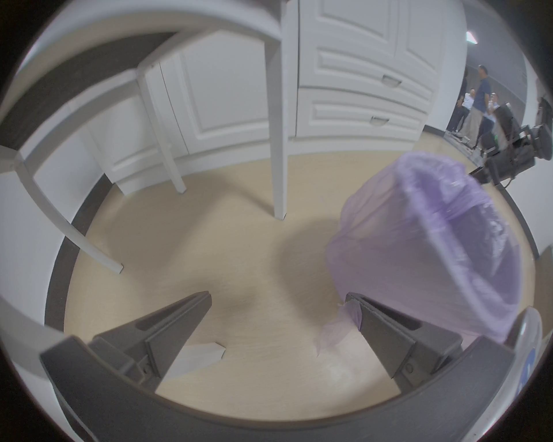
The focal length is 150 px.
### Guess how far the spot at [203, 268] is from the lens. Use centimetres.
31.0 centimetres.

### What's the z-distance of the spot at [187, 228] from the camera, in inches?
15.0 inches.

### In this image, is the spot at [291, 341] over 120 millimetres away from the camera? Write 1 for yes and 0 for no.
1

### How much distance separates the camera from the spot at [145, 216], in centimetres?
41.6 centimetres.

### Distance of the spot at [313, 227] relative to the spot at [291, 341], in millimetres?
257 millimetres.

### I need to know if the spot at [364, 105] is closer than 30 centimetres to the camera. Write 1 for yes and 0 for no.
0

